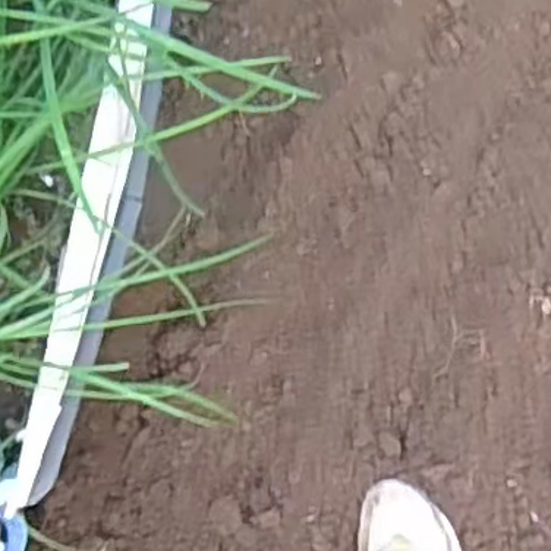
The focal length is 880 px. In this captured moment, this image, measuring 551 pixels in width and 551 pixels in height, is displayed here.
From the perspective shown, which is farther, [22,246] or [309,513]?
[309,513]

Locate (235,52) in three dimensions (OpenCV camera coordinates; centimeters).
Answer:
(-4.2, -23.2, 91.5)

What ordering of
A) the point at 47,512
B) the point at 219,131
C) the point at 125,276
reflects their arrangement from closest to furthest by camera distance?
the point at 125,276, the point at 47,512, the point at 219,131

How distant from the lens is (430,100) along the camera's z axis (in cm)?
95.3

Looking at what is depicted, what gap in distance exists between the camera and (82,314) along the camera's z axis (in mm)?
648

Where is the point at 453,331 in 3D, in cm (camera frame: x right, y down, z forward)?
(19.0, 6.1, 95.9)

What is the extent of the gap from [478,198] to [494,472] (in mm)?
299

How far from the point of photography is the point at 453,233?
96.4cm

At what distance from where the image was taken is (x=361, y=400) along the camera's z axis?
0.94 metres

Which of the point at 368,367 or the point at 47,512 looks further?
the point at 368,367

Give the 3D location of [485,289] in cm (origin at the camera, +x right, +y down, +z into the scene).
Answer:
(22.4, 1.5, 95.7)

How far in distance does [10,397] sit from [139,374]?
20.4 centimetres

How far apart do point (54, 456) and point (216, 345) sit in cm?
27.3

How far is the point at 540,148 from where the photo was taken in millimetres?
969

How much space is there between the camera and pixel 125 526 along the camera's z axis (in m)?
0.91

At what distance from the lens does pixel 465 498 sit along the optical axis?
943mm

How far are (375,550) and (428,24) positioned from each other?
556mm

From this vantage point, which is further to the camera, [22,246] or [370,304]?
[370,304]

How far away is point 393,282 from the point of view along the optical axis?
93.2 cm

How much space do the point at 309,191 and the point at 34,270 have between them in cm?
33.5

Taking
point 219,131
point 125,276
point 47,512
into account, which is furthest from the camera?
point 219,131

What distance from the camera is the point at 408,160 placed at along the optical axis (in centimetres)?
94.6

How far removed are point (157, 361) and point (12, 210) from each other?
266 millimetres
